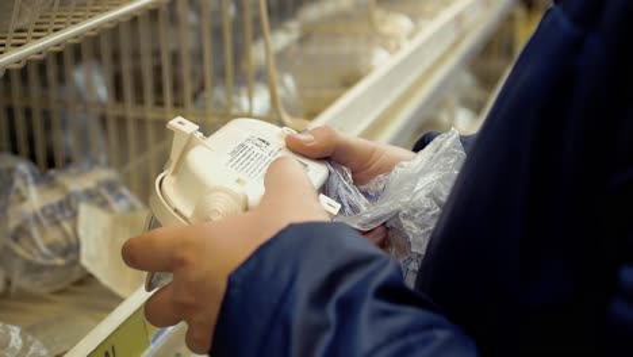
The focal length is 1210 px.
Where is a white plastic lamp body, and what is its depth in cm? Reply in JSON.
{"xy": [221, 175], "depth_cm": 94.1}
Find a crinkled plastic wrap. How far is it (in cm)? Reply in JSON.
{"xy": [402, 199], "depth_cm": 102.0}
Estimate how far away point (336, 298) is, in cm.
84.1
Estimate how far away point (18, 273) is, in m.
1.289
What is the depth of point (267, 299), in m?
0.845
